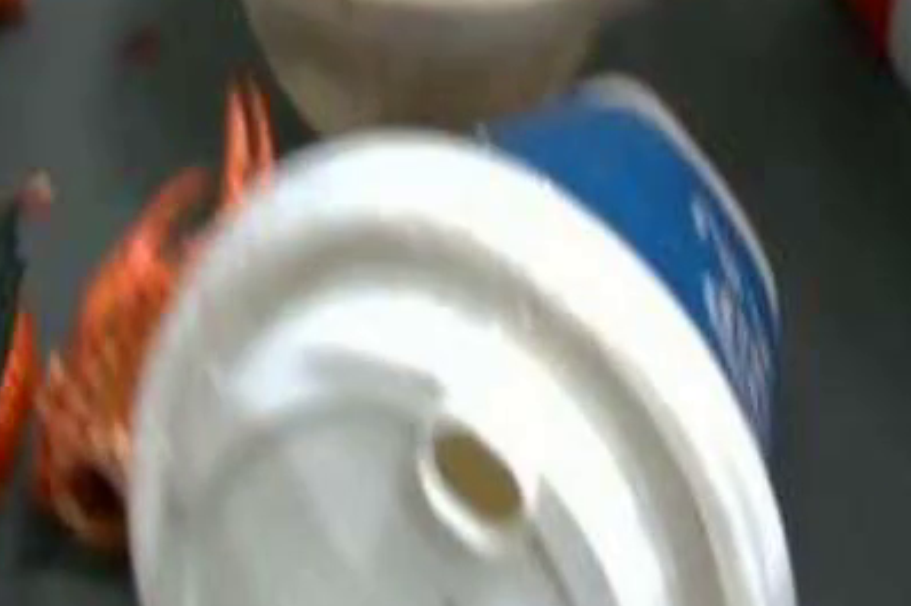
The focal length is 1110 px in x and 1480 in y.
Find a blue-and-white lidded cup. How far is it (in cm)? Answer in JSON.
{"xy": [472, 517], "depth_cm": 12.5}
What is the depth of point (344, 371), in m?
0.130
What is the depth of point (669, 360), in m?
0.123
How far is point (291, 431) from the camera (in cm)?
13.3
